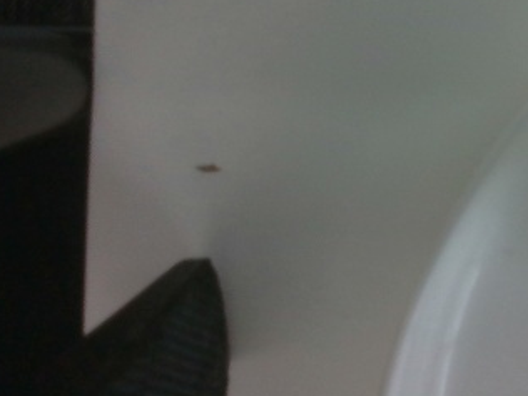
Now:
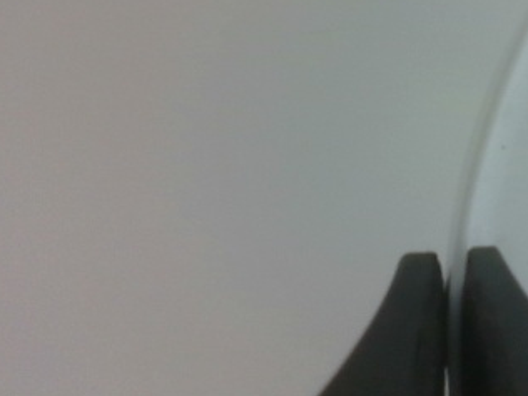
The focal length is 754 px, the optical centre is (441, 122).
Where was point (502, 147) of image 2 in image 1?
moved
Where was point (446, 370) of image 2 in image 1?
on the gripper
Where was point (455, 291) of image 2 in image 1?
on the gripper
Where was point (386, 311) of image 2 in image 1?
on the gripper
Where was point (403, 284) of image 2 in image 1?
on the gripper
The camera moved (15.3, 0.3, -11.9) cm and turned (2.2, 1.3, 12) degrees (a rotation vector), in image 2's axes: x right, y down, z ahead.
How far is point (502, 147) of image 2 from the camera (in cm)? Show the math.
Same point in image 1: it moved, so can't triangulate
Depth by eye ~ 12.5 cm
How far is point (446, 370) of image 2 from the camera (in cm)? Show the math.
Same point in image 1: it moves with the camera, so can't triangulate
Depth by eye ~ 10.7 cm
